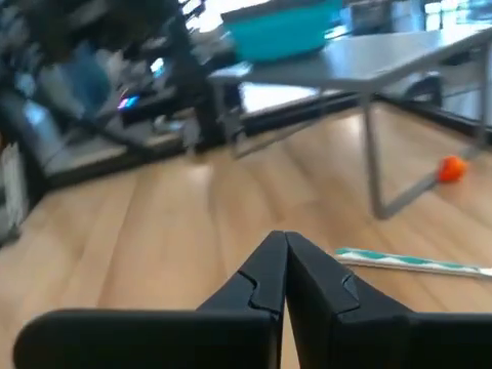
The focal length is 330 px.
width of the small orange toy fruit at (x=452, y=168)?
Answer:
Just about 1.1 inches.
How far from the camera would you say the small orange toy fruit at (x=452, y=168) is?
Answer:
About 15.3 inches.
